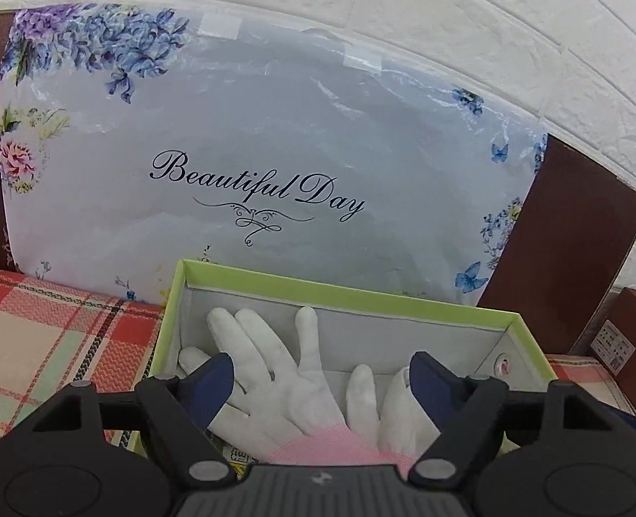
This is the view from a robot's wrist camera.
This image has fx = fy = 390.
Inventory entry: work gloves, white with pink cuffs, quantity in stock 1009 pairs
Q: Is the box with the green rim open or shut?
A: Open
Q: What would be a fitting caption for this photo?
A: A black gripper reaches toward white gloves in an open box on a plaid cloth.
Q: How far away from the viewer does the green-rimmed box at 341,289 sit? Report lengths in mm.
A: About 267 millimeters
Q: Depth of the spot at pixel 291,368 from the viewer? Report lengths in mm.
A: About 265 millimeters
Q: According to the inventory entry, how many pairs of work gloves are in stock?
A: 1009 pairs
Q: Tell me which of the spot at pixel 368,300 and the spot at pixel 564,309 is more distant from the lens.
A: The spot at pixel 564,309
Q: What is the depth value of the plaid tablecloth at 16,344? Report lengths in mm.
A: About 235 millimeters
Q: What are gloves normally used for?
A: They are worn to cover and protect the hands.
